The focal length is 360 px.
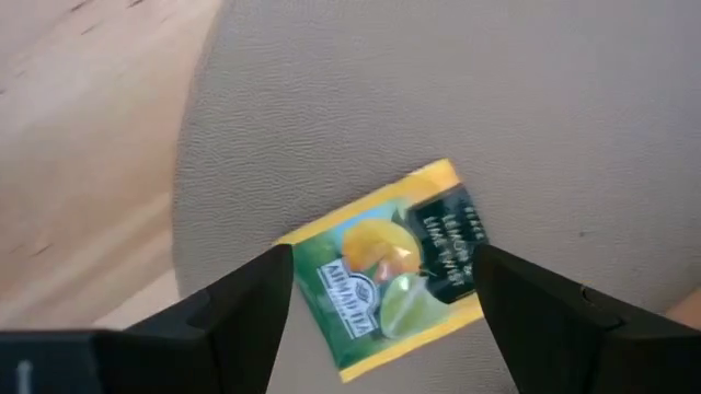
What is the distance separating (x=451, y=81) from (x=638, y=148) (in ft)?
0.274

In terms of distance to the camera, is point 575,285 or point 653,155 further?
point 653,155

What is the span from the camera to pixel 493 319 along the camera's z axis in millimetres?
93

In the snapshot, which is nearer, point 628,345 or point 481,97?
point 628,345

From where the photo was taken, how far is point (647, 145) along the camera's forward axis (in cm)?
14.5

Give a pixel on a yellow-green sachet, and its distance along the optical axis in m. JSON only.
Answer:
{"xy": [395, 266], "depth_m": 0.138}

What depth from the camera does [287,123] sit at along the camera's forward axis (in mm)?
133

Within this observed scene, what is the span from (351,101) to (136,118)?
0.261ft

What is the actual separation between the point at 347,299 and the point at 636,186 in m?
0.129

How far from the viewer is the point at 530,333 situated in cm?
7.7

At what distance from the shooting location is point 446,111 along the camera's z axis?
0.449 feet

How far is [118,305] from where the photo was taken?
137 millimetres

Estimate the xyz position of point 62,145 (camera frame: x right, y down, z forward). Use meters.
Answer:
(-0.107, -0.020, 0.129)

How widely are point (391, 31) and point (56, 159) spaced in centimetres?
13.3

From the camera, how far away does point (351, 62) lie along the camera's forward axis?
0.132 meters

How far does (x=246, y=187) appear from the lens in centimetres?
13.5

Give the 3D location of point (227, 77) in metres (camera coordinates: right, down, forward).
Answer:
(-0.046, -0.045, 0.130)

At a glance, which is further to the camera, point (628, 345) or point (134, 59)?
point (134, 59)
